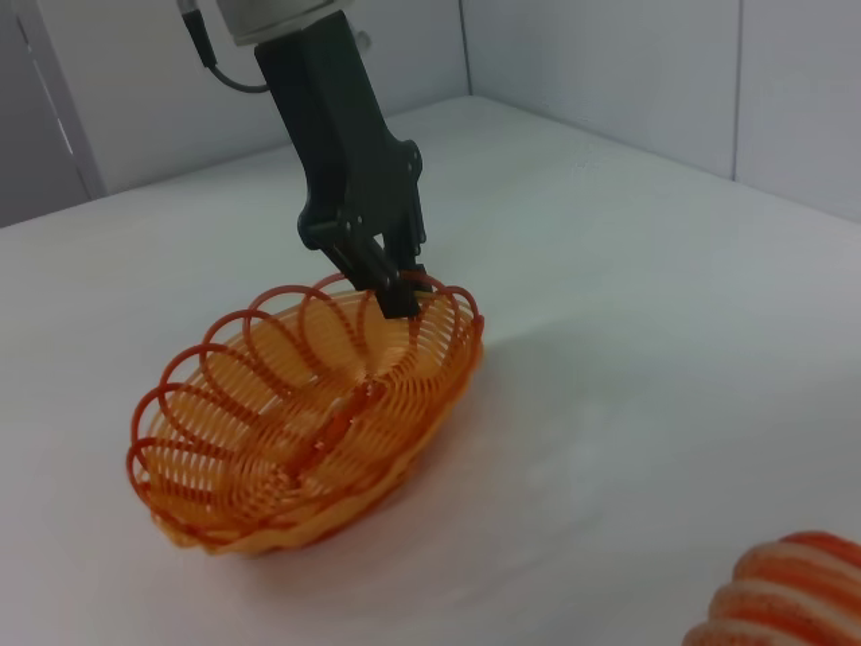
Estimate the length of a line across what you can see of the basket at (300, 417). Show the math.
Actual size ≈ 17.4 cm
Edges: (163, 529), (444, 285)
Apparent size = √((444 - 163)² + (529 - 285)²) = 372 px
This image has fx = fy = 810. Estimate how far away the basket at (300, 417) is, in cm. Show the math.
Distance from the camera = focal length × actual size / apparent size = 810 × 17.4 / 372 = 37.9 cm
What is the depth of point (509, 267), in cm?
52.4
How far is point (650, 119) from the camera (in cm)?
64.1
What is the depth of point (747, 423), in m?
0.359
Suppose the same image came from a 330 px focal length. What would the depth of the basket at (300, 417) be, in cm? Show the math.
Distance from the camera = focal length × actual size / apparent size = 330 × 17.4 / 372 = 15.4 cm
